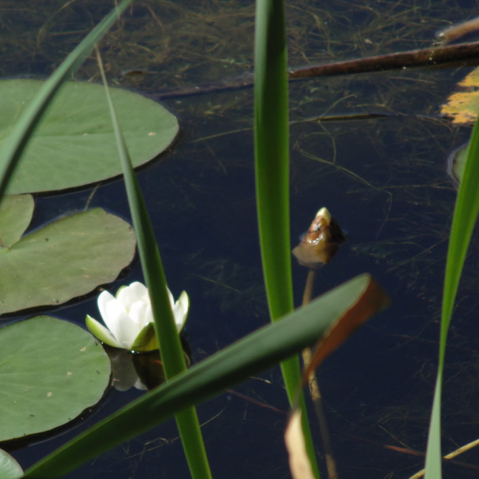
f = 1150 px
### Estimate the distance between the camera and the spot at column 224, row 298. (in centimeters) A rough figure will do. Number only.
99

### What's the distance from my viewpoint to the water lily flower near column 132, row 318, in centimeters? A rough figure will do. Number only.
94

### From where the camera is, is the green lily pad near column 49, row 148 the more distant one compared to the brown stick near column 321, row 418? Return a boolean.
true

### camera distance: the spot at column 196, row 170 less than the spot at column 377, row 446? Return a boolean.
false

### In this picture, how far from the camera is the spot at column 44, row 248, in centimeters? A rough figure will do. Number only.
106

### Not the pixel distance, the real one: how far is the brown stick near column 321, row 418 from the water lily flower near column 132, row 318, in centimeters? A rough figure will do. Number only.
17

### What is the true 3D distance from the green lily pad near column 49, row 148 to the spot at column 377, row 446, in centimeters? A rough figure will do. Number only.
47

